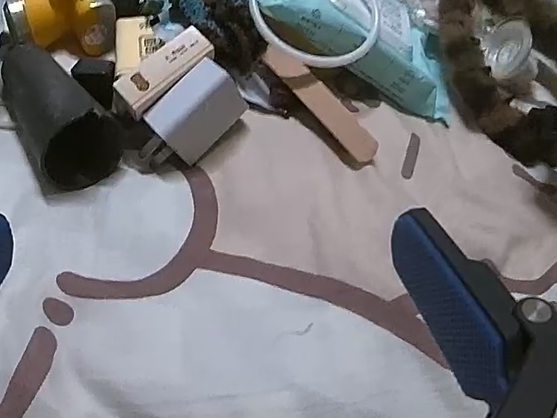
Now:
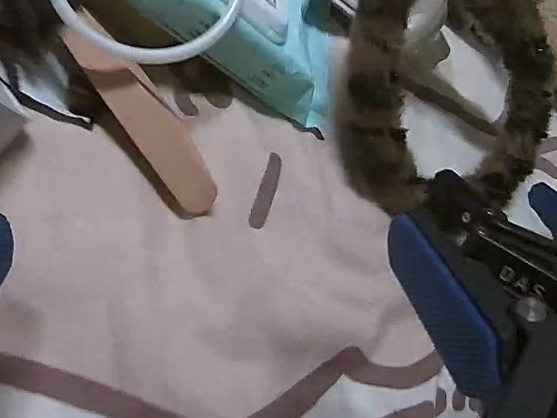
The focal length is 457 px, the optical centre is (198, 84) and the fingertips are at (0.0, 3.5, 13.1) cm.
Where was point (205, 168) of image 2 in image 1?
[368, 134]
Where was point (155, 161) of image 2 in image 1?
[334, 130]
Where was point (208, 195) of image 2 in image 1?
[372, 149]
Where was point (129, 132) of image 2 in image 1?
[315, 114]
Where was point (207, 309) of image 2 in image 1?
[377, 223]
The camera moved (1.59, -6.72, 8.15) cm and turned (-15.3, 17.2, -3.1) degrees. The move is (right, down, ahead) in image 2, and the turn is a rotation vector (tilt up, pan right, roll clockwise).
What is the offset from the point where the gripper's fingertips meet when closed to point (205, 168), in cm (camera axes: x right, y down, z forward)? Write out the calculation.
In image 1: (368, 134)
Lens distortion: small
With the camera's turn undone = (368, 134) rotated by (15.3, -17.2, 3.1) degrees = (224, 16)
Parallax in y = 16 - 168 = -152 px
Pixels from centre = 16 - 84 = -68 px
Depth = (focal length × move down - pixels from centre × move ahead) / parallax = (457 × (-6.72) - (-68) × 8.15) / (-152) = (-3071.04 - (-554.2)) / (-152) = -2516.84 / (-152) = 16.6 cm
Right of the camera = (x - centre x) × depth / focal length = (205 - 198) × 16.6 / 457 = 0.3 cm
Down from the camera = (y - centre y) × depth / focal length = (168 - 84) × 16.6 / 457 = 3.1 cm
From the fingertips = (right, down, depth) - fingertips = (0.3, 3.1, 16.6) - (0.0, 3.5, 13.1) = (0.3, -0.4, 3.5) cm
Between the fingers? no
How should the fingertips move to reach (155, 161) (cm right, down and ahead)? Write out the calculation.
In image 1: (334, 130)
Lens distortion: small
With the camera's turn undone = (334, 130) rotated by (15.3, -17.2, 3.1) degrees = (193, 10)
Parallax in y = 10 - 161 = -151 px
Pixels from centre = 10 - 84 = -74 px
Depth = (focal length × move down - pixels from centre × move ahead) / parallax = (457 × (-6.72) - (-74) × 8.15) / (-151) = (-3071.04 - (-603.1)) / (-151) = -2467.94 / (-151) = 16.3 cm
Right of the camera = (x - centre x) × depth / focal length = (155 - 198) × 16.3 / 457 = -1.5 cm
Down from the camera = (y - centre y) × depth / focal length = (161 - 84) × 16.3 / 457 = 2.7 cm
From the fingertips = (right, down, depth) - fingertips = (-1.5, 2.7, 16.3) - (0.0, 3.5, 13.1) = (-1.5, -0.8, 3.2) cm
Between the fingers? no
